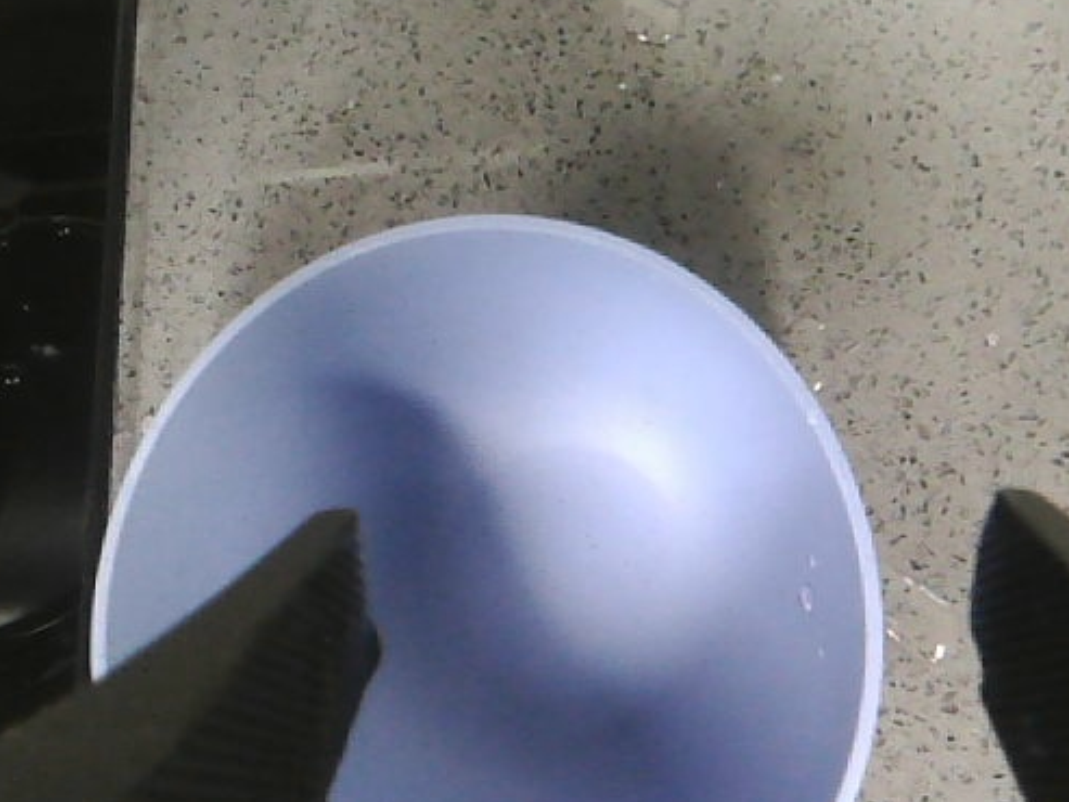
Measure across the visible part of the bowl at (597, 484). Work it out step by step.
Real size ≈ 14.5 cm
Edge pixels: (111, 524), (866, 524)
Apparent size = 866 − 111 = 755 px
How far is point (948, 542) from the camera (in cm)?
25.2
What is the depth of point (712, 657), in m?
0.24
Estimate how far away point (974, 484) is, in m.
0.25
